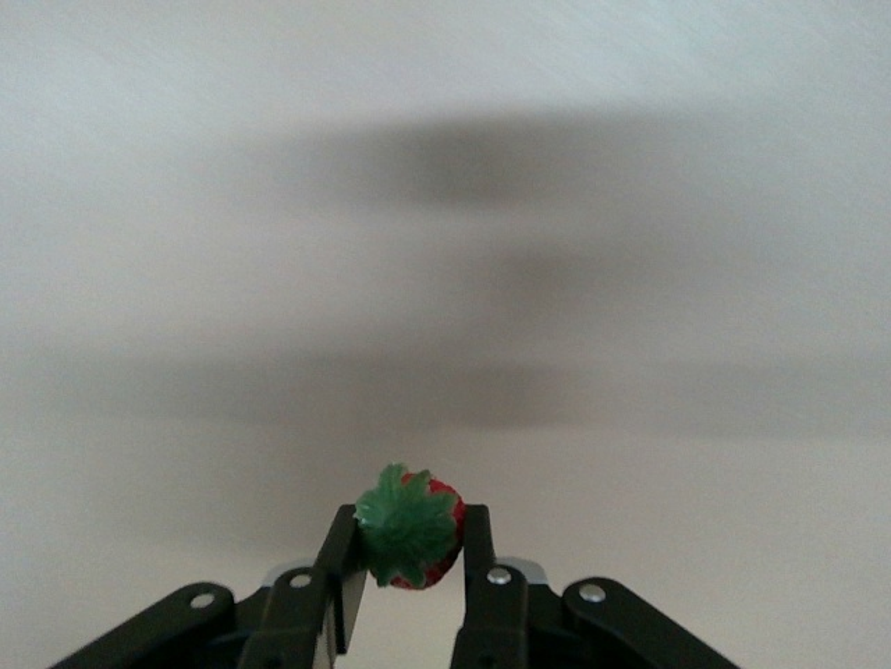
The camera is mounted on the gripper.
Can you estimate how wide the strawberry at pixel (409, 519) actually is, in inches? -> It's about 1.1 in across.
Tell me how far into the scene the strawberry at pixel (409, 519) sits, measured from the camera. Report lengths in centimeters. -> Its depth is about 13.9 cm.
